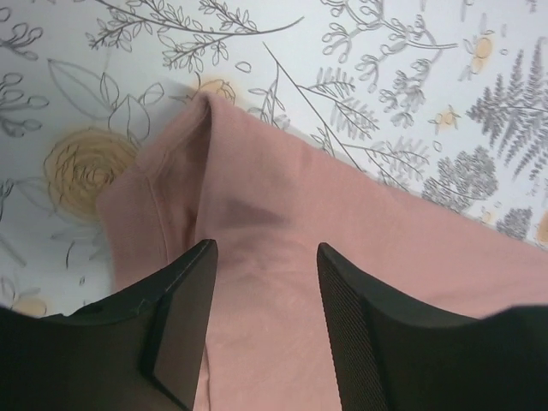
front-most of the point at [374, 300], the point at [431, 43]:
The point at [374, 300]
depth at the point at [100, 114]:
5 in
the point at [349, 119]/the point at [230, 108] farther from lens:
The point at [349, 119]
